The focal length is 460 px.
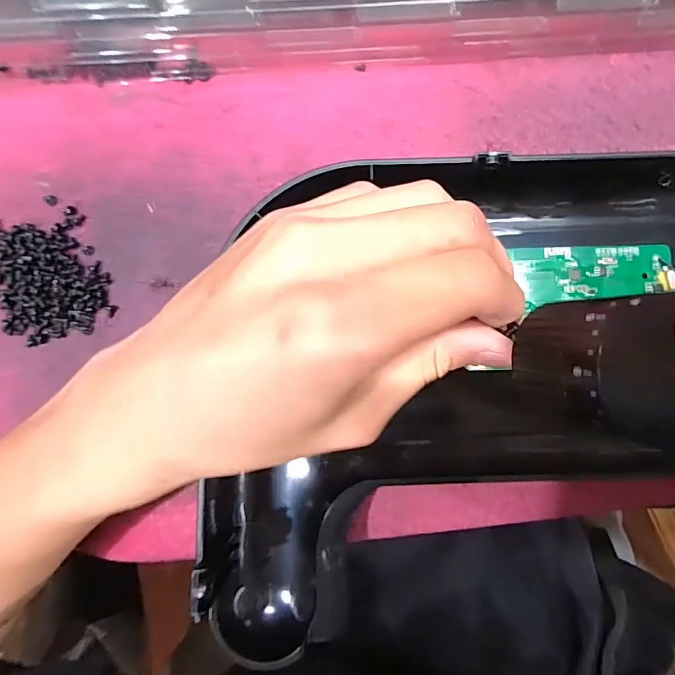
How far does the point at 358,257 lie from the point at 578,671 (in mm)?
365

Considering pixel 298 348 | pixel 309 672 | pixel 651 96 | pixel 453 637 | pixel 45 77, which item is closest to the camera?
pixel 298 348

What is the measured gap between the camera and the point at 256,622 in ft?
0.72

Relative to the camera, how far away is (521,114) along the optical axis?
23.6cm

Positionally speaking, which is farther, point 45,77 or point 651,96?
point 45,77

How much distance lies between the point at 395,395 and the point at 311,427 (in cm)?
2.9

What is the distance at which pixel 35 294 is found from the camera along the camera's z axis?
0.24 metres

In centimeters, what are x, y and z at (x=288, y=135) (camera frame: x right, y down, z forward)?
(-2.6, -11.1, 24.2)

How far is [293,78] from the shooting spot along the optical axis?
243 millimetres

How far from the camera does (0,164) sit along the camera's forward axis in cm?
24.9

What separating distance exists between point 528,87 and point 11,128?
28.2 centimetres

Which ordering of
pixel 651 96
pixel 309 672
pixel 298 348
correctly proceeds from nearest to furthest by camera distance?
pixel 298 348, pixel 651 96, pixel 309 672

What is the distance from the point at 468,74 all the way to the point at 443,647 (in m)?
0.38

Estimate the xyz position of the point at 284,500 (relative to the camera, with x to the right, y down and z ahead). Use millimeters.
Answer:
(-24, 74, 233)

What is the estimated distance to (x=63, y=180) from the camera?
248mm

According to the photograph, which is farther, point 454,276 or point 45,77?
point 45,77

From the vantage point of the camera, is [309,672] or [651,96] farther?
[309,672]

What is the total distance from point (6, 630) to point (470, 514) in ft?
3.10

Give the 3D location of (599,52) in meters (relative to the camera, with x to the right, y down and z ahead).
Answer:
(0.149, -0.161, 0.232)

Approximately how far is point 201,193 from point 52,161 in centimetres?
8.2

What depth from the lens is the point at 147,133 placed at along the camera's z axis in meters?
0.25

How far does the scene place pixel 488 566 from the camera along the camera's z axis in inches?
14.61

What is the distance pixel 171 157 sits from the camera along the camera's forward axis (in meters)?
0.25
